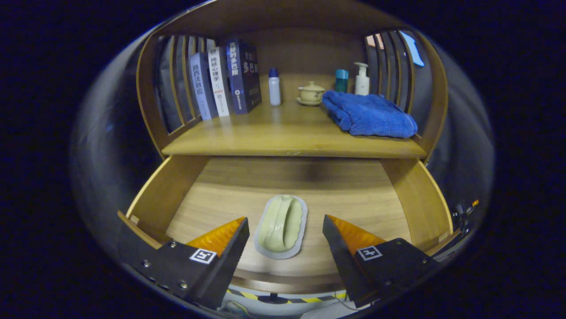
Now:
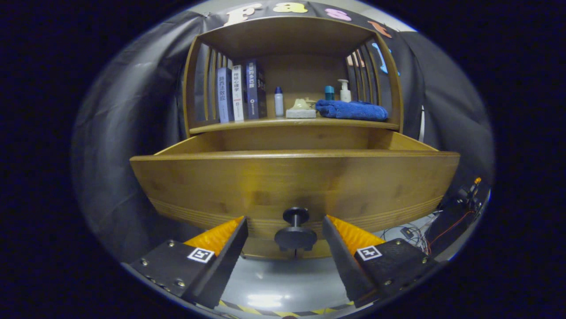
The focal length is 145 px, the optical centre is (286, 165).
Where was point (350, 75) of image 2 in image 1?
[370, 57]
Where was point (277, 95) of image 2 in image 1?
[272, 80]
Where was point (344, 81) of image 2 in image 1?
[362, 65]
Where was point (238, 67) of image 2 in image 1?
[215, 50]
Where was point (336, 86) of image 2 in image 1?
[352, 70]
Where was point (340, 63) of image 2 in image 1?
[357, 42]
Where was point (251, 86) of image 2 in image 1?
[234, 73]
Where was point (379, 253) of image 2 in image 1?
on the gripper
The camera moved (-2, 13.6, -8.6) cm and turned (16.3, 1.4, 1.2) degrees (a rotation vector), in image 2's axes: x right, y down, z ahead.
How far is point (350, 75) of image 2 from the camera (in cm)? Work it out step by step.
Match in image 1: (370, 57)
Lens distortion: too large to triangulate
Estimated depth ≈ 47.5 cm
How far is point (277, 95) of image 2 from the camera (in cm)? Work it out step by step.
Match in image 1: (272, 80)
Lens distortion: too large to triangulate
Estimated depth ≈ 48.2 cm
